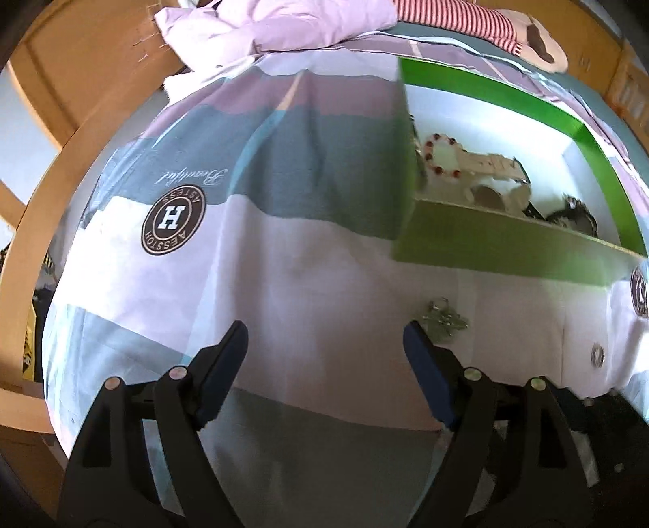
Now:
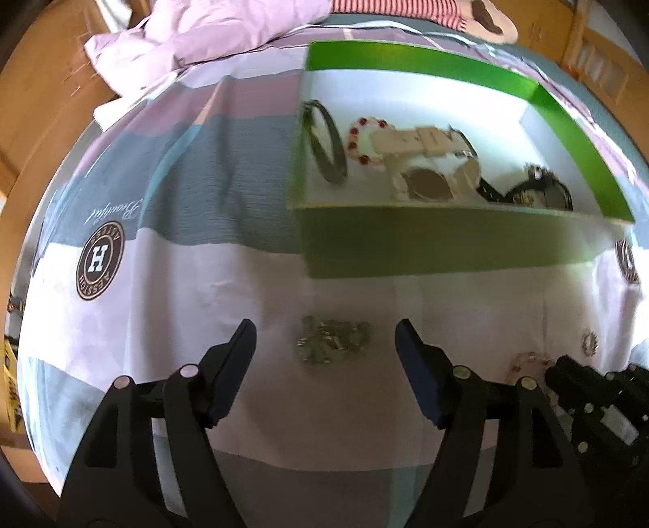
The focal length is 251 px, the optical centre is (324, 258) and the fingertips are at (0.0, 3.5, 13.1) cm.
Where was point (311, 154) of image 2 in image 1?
[415, 159]
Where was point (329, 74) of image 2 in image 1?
[407, 89]
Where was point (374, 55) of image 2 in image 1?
[448, 79]
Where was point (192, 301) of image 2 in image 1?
[281, 266]
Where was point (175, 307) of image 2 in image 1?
[263, 269]
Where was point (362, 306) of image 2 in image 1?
[431, 289]
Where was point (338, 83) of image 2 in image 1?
[412, 98]
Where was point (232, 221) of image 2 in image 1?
[325, 202]
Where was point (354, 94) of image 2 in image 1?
[425, 110]
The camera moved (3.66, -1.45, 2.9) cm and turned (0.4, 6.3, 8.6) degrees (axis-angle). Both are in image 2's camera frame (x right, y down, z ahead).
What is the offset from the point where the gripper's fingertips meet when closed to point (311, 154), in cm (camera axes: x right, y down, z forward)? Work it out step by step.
In image 1: (415, 159)
Lens distortion: too large to triangulate
Estimated depth: about 14.0 cm
Right of the camera: about -0.8 cm
Down from the camera: about -6.2 cm
From the fingertips = (right, down, depth) - fingertips = (-0.8, -6.2, 14.0) - (0.0, 3.5, 13.1) = (-0.8, -9.7, 0.9) cm
Would closing now pinch that exact spot? no
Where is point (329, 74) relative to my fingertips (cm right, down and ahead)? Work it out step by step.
In image 1: (407, 89)
Lens distortion: too large to triangulate
Estimated depth: about 19.7 cm
Right of the camera: about 0.5 cm
Down from the camera: about -18.0 cm
From the fingertips = (right, down, depth) - fingertips = (0.5, -18.0, 19.7) - (0.0, 3.5, 13.1) = (0.5, -21.5, 6.6) cm
Would closing now pinch that exact spot? no
